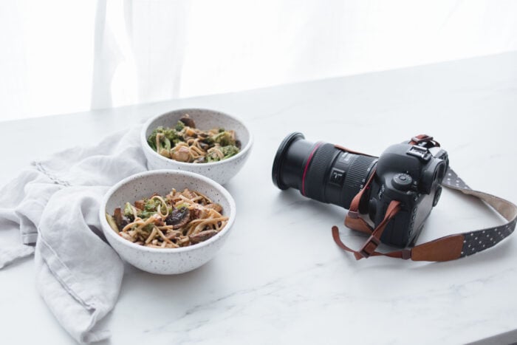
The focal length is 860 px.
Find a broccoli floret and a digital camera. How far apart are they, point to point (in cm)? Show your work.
Broccoli floret: pixel (164, 139), depth ≈ 114.0 cm
Digital camera: pixel (354, 172), depth ≈ 108.3 cm
Gap in the image plane ≈ 24.9 cm
Depth gap = 114.0 − 108.3 = 5.7 cm
Distance = √(gap in the image plane² + depth gap²) = √(24.9² + 5.7²) = 25.5 cm
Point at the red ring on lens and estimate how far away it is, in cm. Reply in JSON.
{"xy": [307, 167], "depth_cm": 110.9}
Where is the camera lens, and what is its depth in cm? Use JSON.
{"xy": [320, 170], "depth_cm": 110.2}
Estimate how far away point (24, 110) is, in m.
1.292
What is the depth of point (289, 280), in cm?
101.0
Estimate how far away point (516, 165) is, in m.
1.244
